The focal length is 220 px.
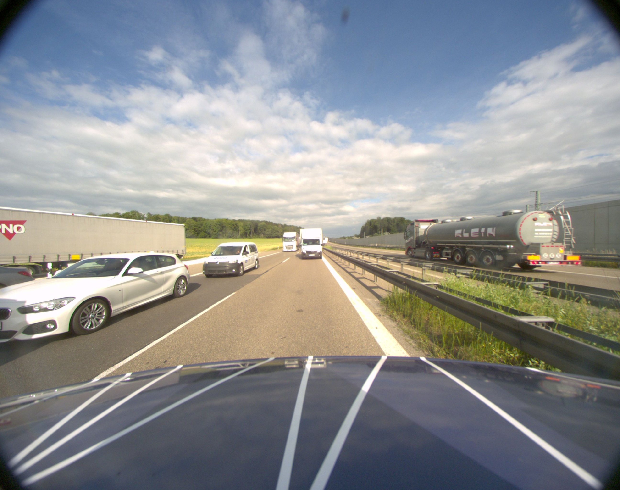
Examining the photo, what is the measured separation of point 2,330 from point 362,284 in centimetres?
846

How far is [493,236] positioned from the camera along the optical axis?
41.4 ft

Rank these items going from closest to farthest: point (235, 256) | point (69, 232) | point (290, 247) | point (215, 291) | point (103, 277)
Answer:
point (103, 277) → point (215, 291) → point (235, 256) → point (69, 232) → point (290, 247)

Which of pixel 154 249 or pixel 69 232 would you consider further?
pixel 154 249

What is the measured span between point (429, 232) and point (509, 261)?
29.0ft

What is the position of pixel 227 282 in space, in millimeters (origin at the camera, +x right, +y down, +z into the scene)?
(-3811, 1605, 9860)

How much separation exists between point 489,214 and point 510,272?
3831 mm

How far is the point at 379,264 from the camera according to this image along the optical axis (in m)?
16.5

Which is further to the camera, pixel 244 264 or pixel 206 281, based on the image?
pixel 244 264

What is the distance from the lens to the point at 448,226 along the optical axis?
17.1 metres

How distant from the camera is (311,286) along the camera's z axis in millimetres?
8421

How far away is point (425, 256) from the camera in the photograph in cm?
1967

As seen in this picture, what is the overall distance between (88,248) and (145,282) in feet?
50.9

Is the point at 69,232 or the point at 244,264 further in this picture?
the point at 69,232

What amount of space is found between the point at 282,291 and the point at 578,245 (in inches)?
478

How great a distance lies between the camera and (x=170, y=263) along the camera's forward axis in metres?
6.53

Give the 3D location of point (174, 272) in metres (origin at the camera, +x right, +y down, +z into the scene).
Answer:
(-4.07, 0.75, 6.46)

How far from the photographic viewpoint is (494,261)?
12.2 metres

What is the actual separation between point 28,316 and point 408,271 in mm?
13539

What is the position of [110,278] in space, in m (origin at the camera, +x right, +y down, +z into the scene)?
(-5.23, 0.81, 5.67)

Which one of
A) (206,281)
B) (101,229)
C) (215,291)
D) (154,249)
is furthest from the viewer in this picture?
(154,249)

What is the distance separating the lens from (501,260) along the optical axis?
38.9ft

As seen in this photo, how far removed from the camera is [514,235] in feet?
37.1
